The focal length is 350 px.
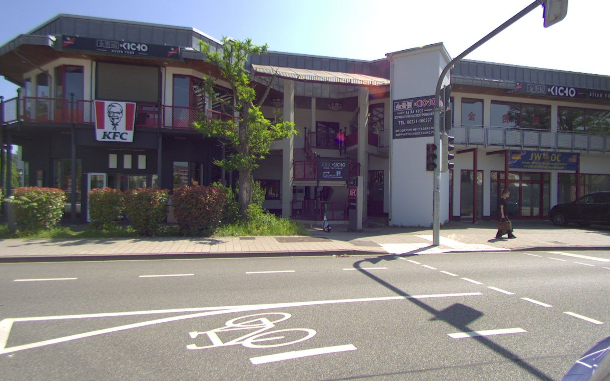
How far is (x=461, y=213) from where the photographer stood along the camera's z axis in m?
19.7

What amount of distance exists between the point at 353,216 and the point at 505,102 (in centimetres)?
1495

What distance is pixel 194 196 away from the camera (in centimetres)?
1079

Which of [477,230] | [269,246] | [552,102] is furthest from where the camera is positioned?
[552,102]

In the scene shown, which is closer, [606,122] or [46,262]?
[46,262]

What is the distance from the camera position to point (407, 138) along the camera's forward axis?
1581 cm

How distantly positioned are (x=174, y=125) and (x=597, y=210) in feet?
66.8

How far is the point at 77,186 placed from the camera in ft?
51.1

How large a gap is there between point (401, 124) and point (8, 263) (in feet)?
46.9

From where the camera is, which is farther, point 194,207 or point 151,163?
point 151,163

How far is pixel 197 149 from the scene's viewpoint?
1679cm

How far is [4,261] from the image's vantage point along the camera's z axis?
7584 mm

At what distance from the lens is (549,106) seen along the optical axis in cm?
2114

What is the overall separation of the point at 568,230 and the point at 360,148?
983 centimetres

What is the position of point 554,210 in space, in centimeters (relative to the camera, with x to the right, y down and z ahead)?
(1320, 102, 1844)

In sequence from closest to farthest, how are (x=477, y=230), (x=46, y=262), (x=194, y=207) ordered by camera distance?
(x=46, y=262) → (x=194, y=207) → (x=477, y=230)

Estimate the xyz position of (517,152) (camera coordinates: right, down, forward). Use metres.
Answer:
(11.33, -1.93, 18.59)

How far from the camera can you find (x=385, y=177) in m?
21.1

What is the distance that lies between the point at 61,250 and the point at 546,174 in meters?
24.8

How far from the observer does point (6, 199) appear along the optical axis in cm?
983

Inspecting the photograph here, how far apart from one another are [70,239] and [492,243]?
41.6 ft

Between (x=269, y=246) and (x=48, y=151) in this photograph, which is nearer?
(x=269, y=246)

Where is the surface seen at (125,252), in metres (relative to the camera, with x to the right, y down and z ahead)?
(-4.23, 1.41, 8.25)
